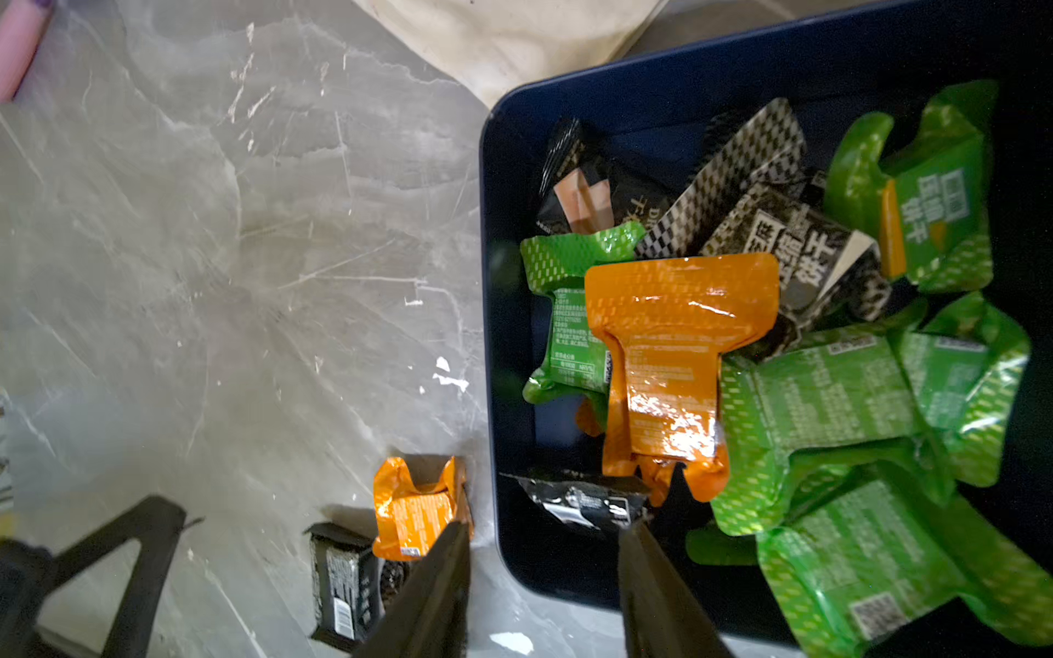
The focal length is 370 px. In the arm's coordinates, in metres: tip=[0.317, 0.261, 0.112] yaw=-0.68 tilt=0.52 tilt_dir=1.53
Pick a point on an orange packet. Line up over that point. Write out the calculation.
Orange packet: at (414, 510)
Going straight down, the gripper lands at: (595, 434)
Error right in the picture ≈ -0.105 m
Error up in the picture ≈ -0.054 m
Picture right, in the arm's axes = (cos(yaw), sin(yaw)) = (cos(-0.68), sin(-0.68)) = (0.778, -0.629)
Picture up, in the arm's axes = (-sin(yaw), cos(yaw)) = (0.629, 0.778)
Move = error right × picture right + error up × picture up = -0.105 × (0.778, -0.629) + (-0.054) × (0.629, 0.778) = (-0.116, 0.024) m
Goal = tip + move = (0.317, 0.261) + (-0.116, 0.024) = (0.201, 0.285) m
Length of the move = √((-0.116)² + 0.024²) = 0.118 m
Lined up to begin with (within 0.02 m)? 0.118 ≥ 0.02, so no
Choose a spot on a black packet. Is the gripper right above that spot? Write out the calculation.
Black packet: at (598, 503)
Going straight down, the gripper lands at: (595, 434)
Error right in the picture ≈ 0.008 m
Error up in the picture ≈ -0.012 m
Picture right, in the arm's axes = (cos(yaw), sin(yaw)) = (cos(-0.68), sin(-0.68)) = (0.778, -0.629)
Picture up, in the arm's axes = (-sin(yaw), cos(yaw)) = (0.629, 0.778)
Move = error right × picture right + error up × picture up = 0.008 × (0.778, -0.629) + (-0.012) × (0.629, 0.778) = (-0.001, -0.014) m
Goal = tip + move = (0.317, 0.261) + (-0.001, -0.014) = (0.316, 0.247) m
Length of the move = √((-0.001)² + (-0.014)²) = 0.014 m
Lined up (within 0.02 m)? 0.014 < 0.02, so yes
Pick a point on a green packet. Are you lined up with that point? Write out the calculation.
Green packet: at (572, 371)
Going straight down, the gripper lands at: (595, 434)
Error right in the picture ≈ -0.010 m
Error up in the picture ≈ 0.029 m
Picture right, in the arm's axes = (cos(yaw), sin(yaw)) = (cos(-0.68), sin(-0.68)) = (0.778, -0.629)
Picture up, in the arm's axes = (-sin(yaw), cos(yaw)) = (0.629, 0.778)
Move = error right × picture right + error up × picture up = -0.010 × (0.778, -0.629) + 0.029 × (0.629, 0.778) = (0.010, 0.029) m
Goal = tip + move = (0.317, 0.261) + (0.010, 0.029) = (0.327, 0.290) m
Length of the move = √(0.010² + 0.029²) = 0.031 m
Lined up (within 0.02 m)? 0.031 ≥ 0.02, so no
